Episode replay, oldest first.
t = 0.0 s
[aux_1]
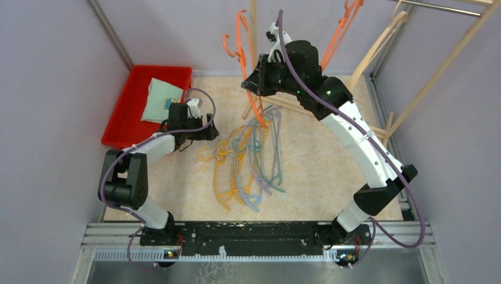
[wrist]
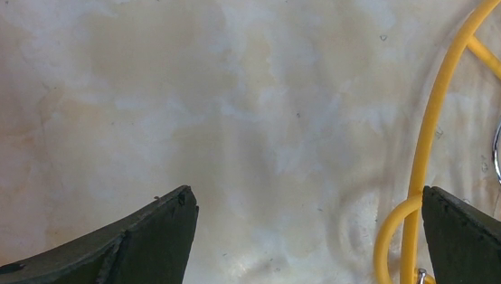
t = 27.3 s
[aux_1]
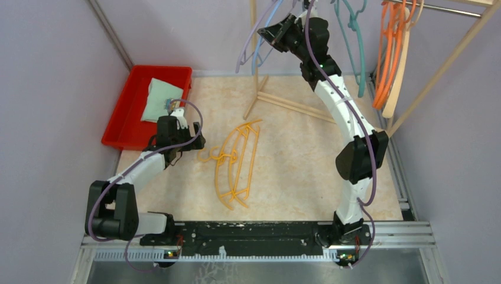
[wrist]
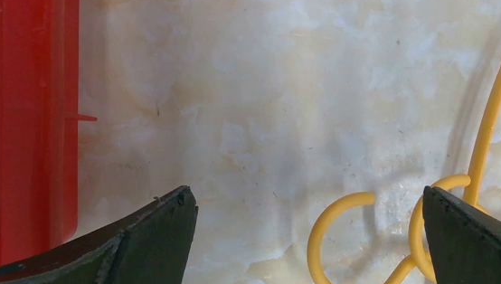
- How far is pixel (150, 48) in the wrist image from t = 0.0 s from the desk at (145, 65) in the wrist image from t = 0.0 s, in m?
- 0.008 m
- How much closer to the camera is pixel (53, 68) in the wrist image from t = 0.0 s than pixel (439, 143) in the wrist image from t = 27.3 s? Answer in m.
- 0.031 m
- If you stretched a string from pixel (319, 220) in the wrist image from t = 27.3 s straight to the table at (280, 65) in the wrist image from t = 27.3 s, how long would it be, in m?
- 0.086 m
